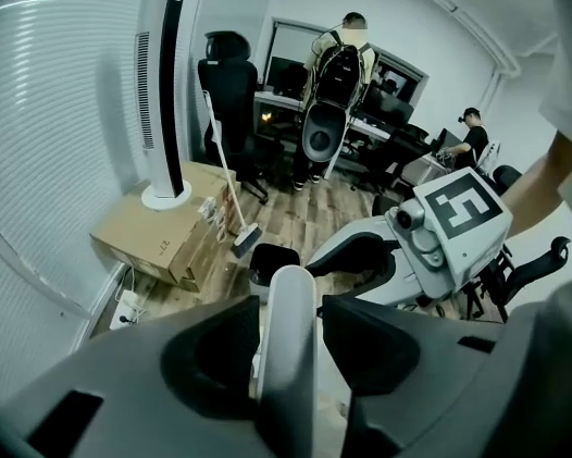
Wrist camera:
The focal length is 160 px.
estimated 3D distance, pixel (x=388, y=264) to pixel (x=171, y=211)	782 millimetres
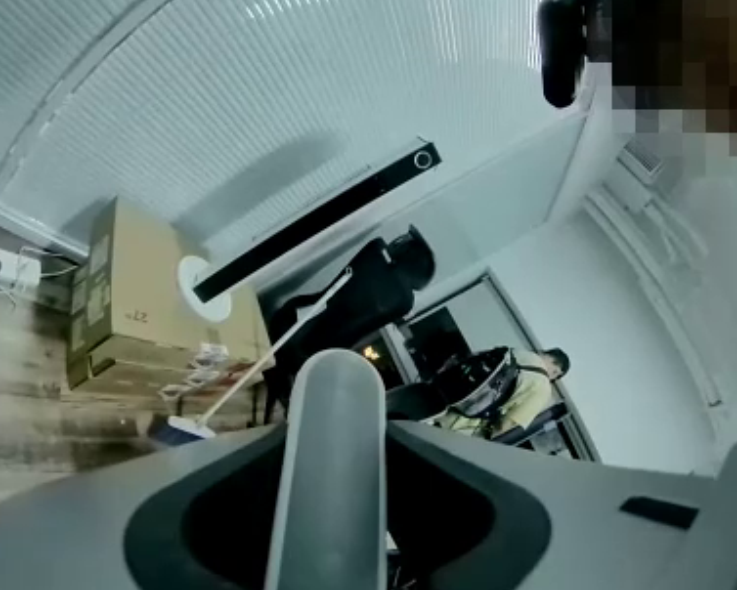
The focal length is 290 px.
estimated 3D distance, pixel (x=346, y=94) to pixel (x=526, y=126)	962 millimetres
